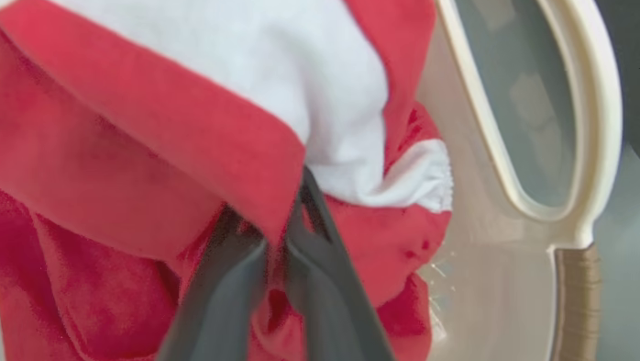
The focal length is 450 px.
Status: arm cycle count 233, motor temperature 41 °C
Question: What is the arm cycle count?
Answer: 233 cycles

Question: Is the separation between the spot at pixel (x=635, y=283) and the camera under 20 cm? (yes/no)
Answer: no

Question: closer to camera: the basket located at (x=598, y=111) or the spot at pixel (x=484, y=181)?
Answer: the basket located at (x=598, y=111)

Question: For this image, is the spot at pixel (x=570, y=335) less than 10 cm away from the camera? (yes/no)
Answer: no

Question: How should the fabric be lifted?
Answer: Keep a firm pinch on the fold and raise it slowly so it doesn't slip or snag on the basket.

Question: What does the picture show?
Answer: A dark gripper is pinching red and white fabric over a pale plastic basket.

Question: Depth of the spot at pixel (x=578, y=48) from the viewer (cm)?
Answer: 13.0 cm

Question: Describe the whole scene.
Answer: Red and white fabric lies bunched up in a cream plastic basket with a looped handle. Two dark gripper fingers reach in from the bottom and hold a fold of the fabric. A grey surface can be seen beyond the basket.

